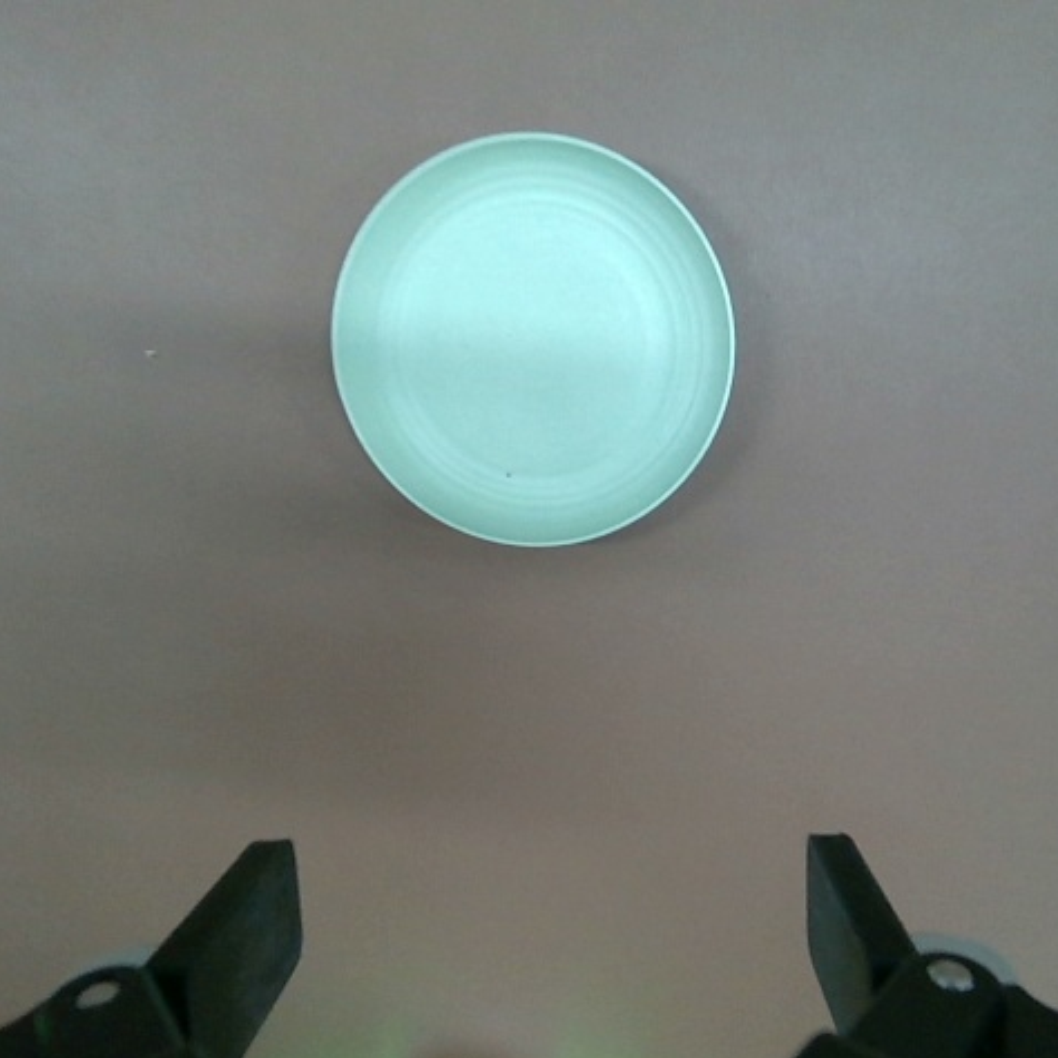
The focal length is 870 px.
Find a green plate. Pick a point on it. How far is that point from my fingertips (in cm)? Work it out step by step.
Where the fingertips would meet: pixel (553, 853), depth ≈ 16.4 cm
Green plate: pixel (534, 333), depth ≈ 49.6 cm
Ahead = object depth − fingertip depth = 49.6 − 16.4 = 33.2 cm
Right of the fingertips ≈ -3.2 cm
Down from the fingertips ≈ -17.8 cm
Distance = √(ahead² + right² + down²) = √(33.2² + (-3.2)² + (-17.8)²) = 37.8 cm
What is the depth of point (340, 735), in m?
0.579
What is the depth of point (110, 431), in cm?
53.1
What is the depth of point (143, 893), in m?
0.625
